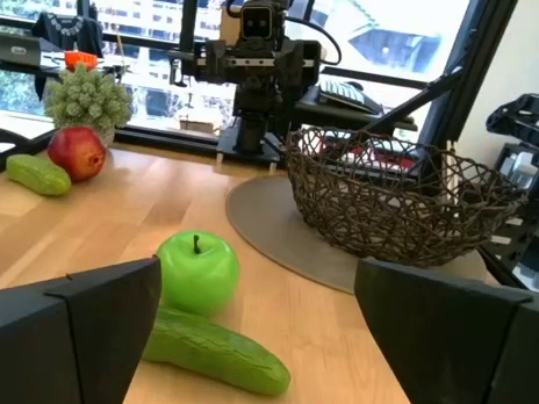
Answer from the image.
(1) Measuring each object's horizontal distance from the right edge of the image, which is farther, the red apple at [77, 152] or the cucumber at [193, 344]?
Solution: the red apple
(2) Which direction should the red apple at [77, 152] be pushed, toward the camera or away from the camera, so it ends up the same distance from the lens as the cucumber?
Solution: toward the camera
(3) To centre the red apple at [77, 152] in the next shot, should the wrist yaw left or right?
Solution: left
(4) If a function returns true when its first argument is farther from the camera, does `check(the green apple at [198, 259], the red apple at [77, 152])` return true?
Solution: no
